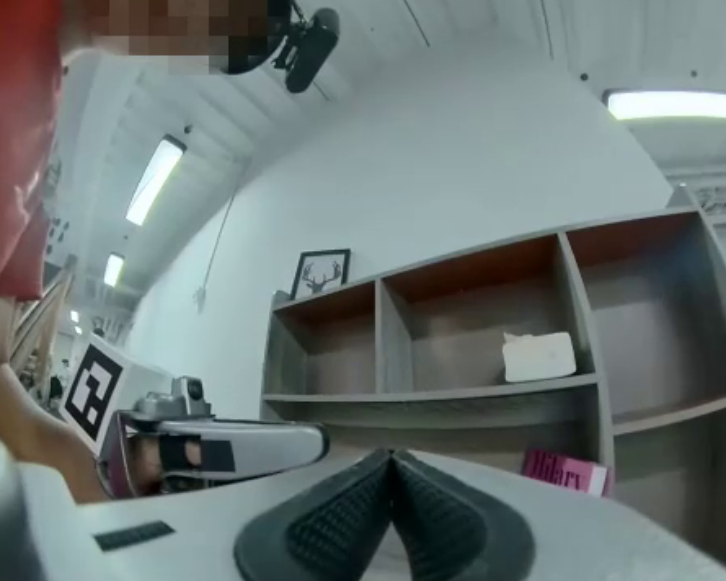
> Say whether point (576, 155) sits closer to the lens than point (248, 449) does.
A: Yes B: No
B
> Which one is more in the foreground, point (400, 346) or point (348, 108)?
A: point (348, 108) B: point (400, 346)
B
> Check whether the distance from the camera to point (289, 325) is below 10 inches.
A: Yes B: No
B
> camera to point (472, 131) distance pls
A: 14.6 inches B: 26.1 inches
B
